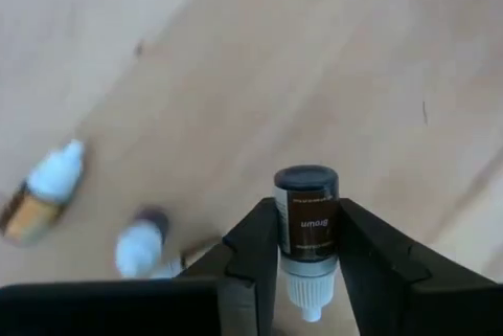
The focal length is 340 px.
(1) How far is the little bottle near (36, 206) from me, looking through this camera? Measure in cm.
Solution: 13.8 cm
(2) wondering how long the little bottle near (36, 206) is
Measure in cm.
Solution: 4.7 cm
